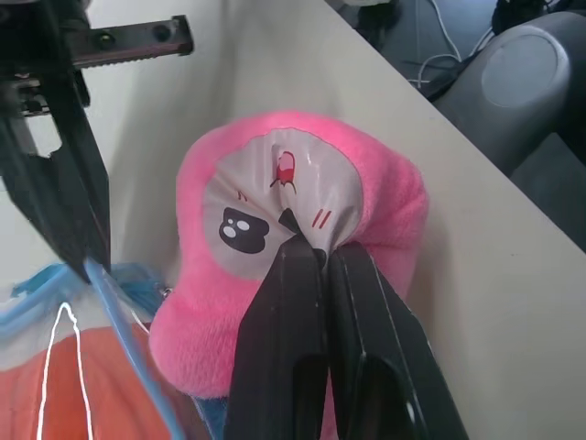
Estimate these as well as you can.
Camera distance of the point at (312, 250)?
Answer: about 8.6 cm
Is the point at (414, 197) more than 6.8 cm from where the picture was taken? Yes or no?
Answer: yes
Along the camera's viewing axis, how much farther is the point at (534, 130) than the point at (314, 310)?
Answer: about 23.1 cm
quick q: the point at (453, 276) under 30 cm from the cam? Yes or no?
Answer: yes
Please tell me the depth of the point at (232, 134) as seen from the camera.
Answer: about 12.2 cm
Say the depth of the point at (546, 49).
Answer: about 27.7 cm
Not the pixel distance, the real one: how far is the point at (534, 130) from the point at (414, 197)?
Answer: about 26.0 cm
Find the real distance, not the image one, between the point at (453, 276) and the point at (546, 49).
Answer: about 24.4 cm
